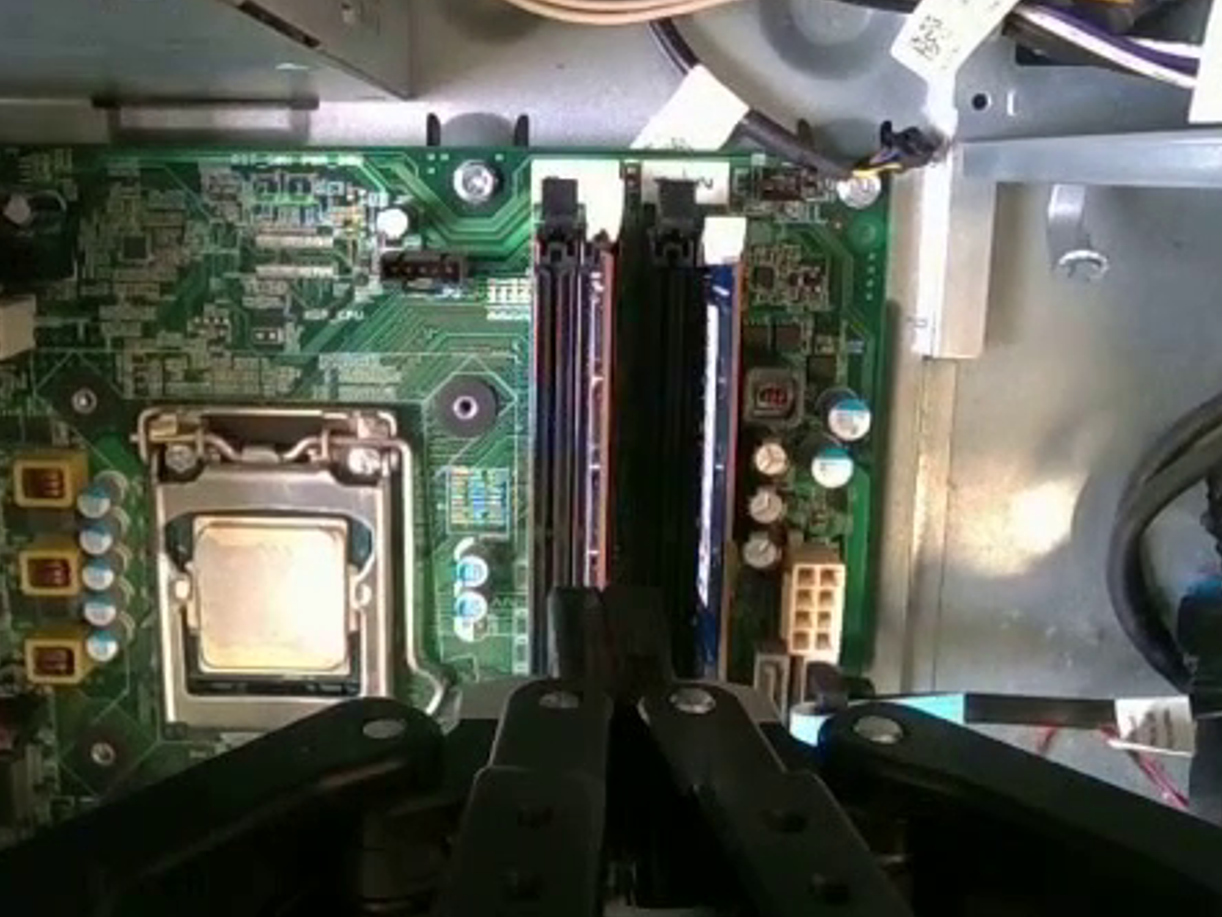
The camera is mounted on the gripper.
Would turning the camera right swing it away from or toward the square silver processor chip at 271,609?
Away from.

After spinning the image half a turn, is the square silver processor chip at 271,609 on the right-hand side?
Yes.

